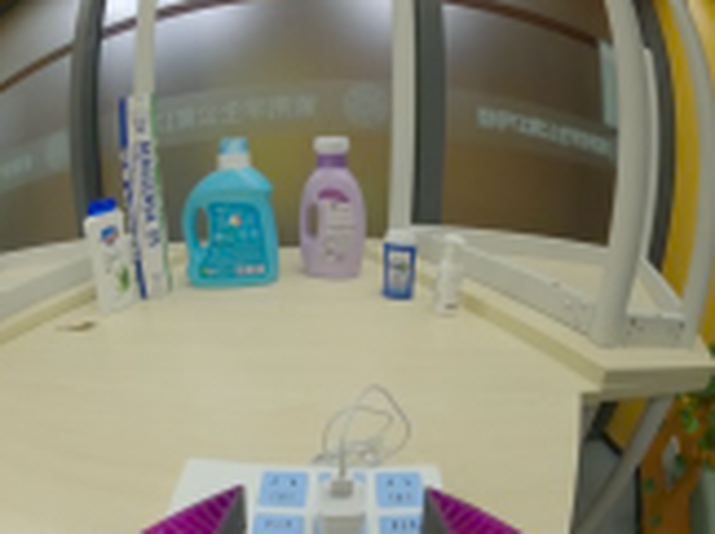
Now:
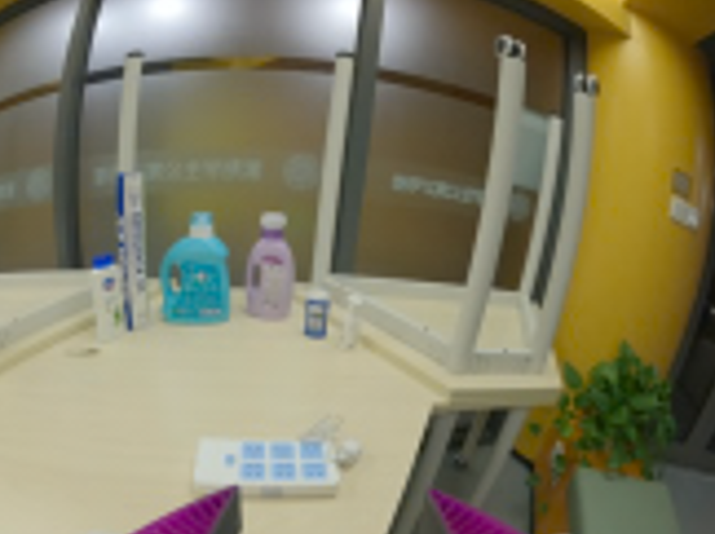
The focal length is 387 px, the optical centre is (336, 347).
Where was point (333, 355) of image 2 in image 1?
[426, 320]
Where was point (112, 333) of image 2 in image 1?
[118, 301]
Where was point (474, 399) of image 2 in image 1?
[628, 383]
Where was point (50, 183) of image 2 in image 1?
[68, 147]
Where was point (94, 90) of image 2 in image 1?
[111, 44]
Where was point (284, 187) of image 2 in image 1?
[346, 123]
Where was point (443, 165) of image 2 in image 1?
[534, 98]
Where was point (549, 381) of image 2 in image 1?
[702, 358]
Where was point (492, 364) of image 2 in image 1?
[644, 332]
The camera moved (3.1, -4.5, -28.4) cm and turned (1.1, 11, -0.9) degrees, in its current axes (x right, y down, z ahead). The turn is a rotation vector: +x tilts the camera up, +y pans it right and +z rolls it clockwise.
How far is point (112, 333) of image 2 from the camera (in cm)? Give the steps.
Match in image 1: (118, 301)
Lens distortion: too large to triangulate
Estimated depth: about 82.3 cm
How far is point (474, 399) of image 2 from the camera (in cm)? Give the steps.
Match in image 1: (628, 383)
Lens distortion: too large to triangulate
Estimated depth: about 77.6 cm
